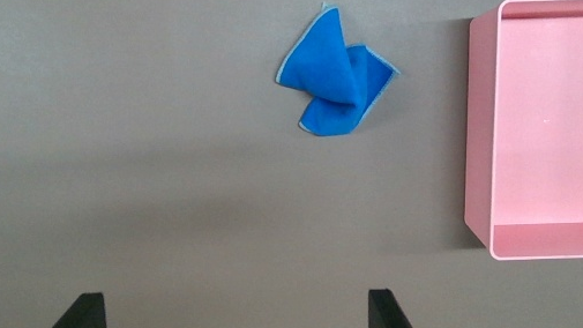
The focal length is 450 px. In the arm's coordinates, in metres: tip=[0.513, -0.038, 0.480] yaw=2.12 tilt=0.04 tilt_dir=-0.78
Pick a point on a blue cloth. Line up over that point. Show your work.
Blue cloth: at (346, 77)
Spot straight below the gripper: (271, 133)
Error right in the picture ≈ 0.097 m
Error up in the picture ≈ 0.078 m
Picture right, in the arm's axes = (cos(yaw), sin(yaw)) = (cos(2.12), sin(2.12)) = (-0.522, 0.853)
Picture up, in the arm's axes = (-sin(yaw), cos(yaw)) = (-0.853, -0.522)
Move = error right × picture right + error up × picture up = 0.097 × (-0.522, 0.853) + 0.078 × (-0.853, -0.522) = (-0.117, 0.042) m
Target = tip + move = (0.513, -0.038) + (-0.117, 0.042) = (0.396, 0.004) m
Length of the move = √((-0.117)² + 0.042²) = 0.124 m
Lined up before the move (within 0.02 m)? 0.124 ≥ 0.02, so no
